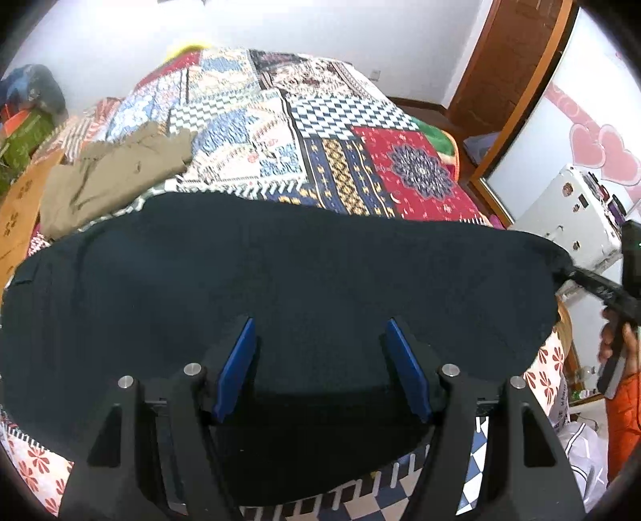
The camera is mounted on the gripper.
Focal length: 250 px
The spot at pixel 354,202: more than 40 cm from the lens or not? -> no
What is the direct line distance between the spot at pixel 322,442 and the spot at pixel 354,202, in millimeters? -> 248
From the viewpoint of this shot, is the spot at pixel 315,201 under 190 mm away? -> no
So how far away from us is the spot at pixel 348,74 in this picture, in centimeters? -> 49.3
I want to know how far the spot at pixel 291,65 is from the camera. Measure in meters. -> 0.474
